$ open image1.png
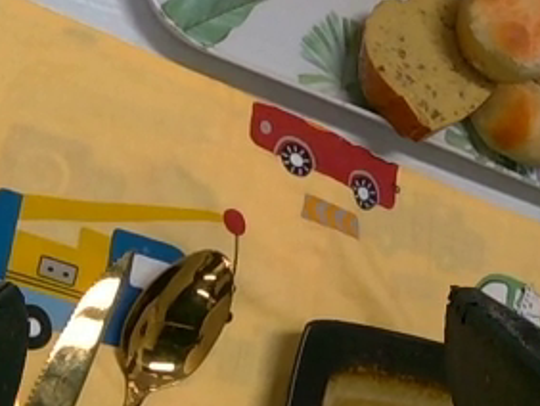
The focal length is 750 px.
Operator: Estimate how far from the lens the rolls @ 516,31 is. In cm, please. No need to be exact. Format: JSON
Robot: {"value_cm": 41}
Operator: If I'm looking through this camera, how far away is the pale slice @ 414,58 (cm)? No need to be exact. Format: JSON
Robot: {"value_cm": 42}
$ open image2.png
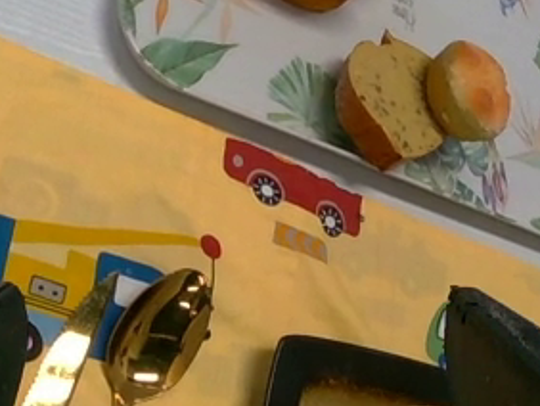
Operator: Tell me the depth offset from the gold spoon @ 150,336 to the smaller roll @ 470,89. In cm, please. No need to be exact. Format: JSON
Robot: {"value_cm": 12}
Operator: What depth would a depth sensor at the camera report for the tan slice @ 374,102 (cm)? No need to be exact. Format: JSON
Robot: {"value_cm": 45}
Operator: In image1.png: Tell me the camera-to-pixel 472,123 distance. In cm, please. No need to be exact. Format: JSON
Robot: {"value_cm": 47}
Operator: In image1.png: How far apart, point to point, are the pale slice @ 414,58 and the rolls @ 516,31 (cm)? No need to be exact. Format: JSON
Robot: {"value_cm": 6}
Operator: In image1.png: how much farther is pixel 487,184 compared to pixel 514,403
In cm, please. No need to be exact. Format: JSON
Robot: {"value_cm": 38}
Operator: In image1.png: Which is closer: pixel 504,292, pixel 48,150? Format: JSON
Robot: {"value": "pixel 48,150"}
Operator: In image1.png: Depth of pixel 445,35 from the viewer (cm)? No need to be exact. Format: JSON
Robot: {"value_cm": 43}
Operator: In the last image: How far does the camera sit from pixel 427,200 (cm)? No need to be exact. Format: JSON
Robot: {"value_cm": 51}
